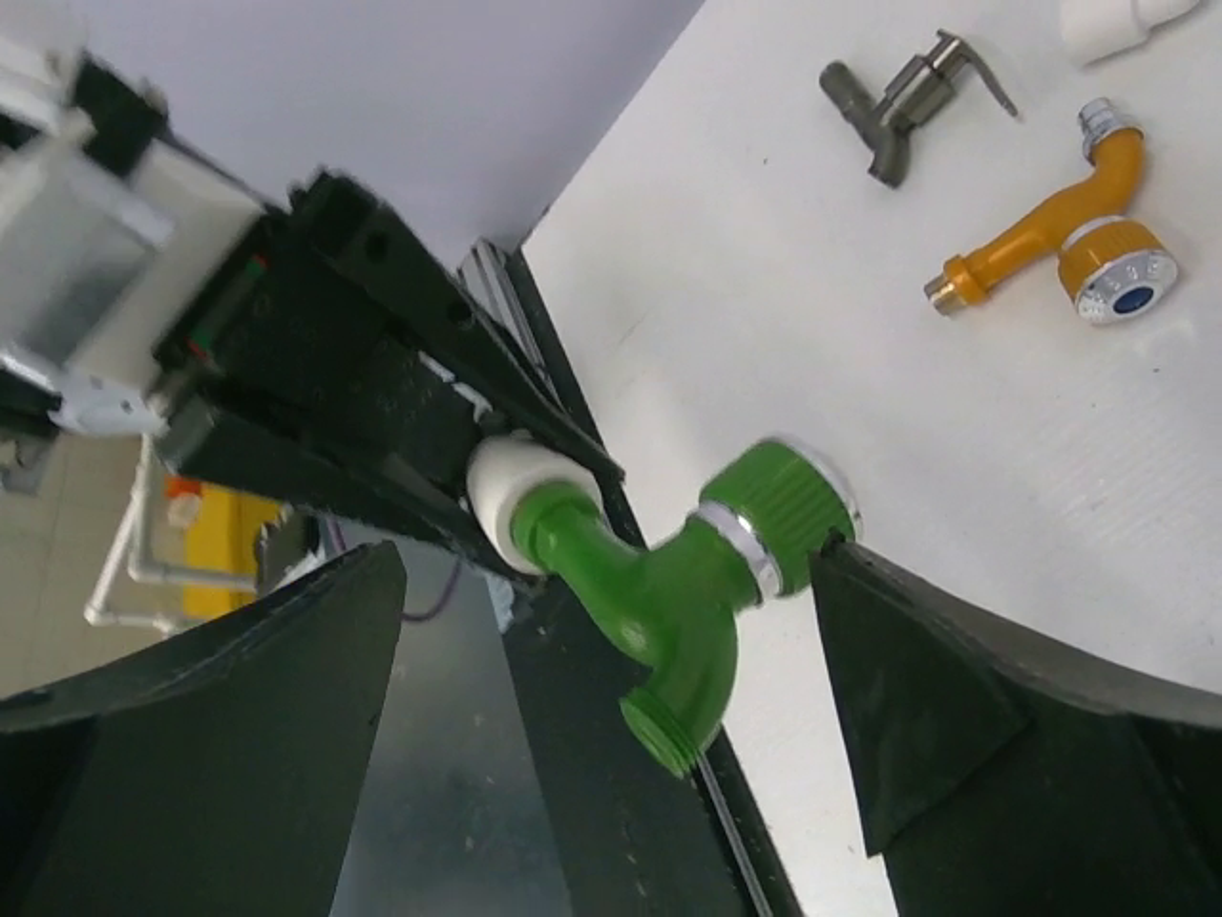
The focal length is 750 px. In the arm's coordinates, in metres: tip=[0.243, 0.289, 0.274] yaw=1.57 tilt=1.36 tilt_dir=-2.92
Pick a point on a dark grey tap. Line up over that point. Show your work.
Dark grey tap: pixel (923, 86)
Where the gripper would land: (723, 586)
Error right in the picture ~ 0.011 m
Error up in the picture ~ 0.309 m
Picture right, in the arm's axes = (cos(yaw), sin(yaw)) = (cos(1.57), sin(1.57)) = (0.001, 1.000)
Picture up, in the arm's axes = (-sin(yaw), cos(yaw)) = (-1.000, 0.001)
Move = error right * picture right + error up * picture up = 0.011 * (0.001, 1.000) + 0.309 * (-1.000, 0.001) = (-0.309, 0.011) m
Target = tip + move = (0.243, 0.289) + (-0.309, 0.011) = (-0.066, 0.300) m
Distance to move = sqrt((-0.309)**2 + 0.011**2) = 0.309 m
Lined up before the move (within 0.02 m)? 0.309 >= 0.02, so no
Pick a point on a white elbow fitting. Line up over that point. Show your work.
White elbow fitting: pixel (1096, 27)
Where the gripper would land: (723, 586)
Error right in the picture ~ 0.091 m
Error up in the picture ~ 0.278 m
Picture right, in the arm's axes = (cos(yaw), sin(yaw)) = (cos(1.57), sin(1.57)) = (0.001, 1.000)
Picture up, in the arm's axes = (-sin(yaw), cos(yaw)) = (-1.000, 0.001)
Move = error right * picture right + error up * picture up = 0.091 * (0.001, 1.000) + 0.278 * (-1.000, 0.001) = (-0.278, 0.091) m
Target = tip + move = (0.243, 0.289) + (-0.278, 0.091) = (-0.035, 0.380) m
Distance to move = sqrt((-0.278)**2 + 0.091**2) = 0.293 m
Lined up before the move (within 0.02 m)? 0.293 >= 0.02, so no
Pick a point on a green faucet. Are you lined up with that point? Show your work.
Green faucet: pixel (663, 602)
Where the gripper would land: (723, 586)
Error right in the picture ~ -0.012 m
Error up in the picture ~ -0.004 m
Picture right, in the arm's axes = (cos(yaw), sin(yaw)) = (cos(1.57), sin(1.57)) = (0.001, 1.000)
Picture up, in the arm's axes = (-sin(yaw), cos(yaw)) = (-1.000, 0.001)
Move = error right * picture right + error up * picture up = -0.012 * (0.001, 1.000) + (-0.004) * (-1.000, 0.001) = (0.004, -0.012) m
Target = tip + move = (0.243, 0.289) + (0.004, -0.012) = (0.247, 0.277) m
Distance to move = sqrt(0.004**2 + (-0.012)**2) = 0.013 m
Lined up (within 0.02 m)? 0.013 < 0.02, so yes
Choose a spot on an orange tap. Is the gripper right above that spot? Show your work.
Orange tap: pixel (1117, 268)
Where the gripper would land: (723, 586)
Error right in the picture ~ 0.072 m
Error up in the picture ~ 0.149 m
Picture right, in the arm's axes = (cos(yaw), sin(yaw)) = (cos(1.57), sin(1.57)) = (0.001, 1.000)
Picture up, in the arm's axes = (-sin(yaw), cos(yaw)) = (-1.000, 0.001)
Move = error right * picture right + error up * picture up = 0.072 * (0.001, 1.000) + 0.149 * (-1.000, 0.001) = (-0.149, 0.072) m
Target = tip + move = (0.243, 0.289) + (-0.149, 0.072) = (0.094, 0.361) m
Distance to move = sqrt((-0.149)**2 + 0.072**2) = 0.165 m
Lined up (within 0.02 m)? 0.165 >= 0.02, so no
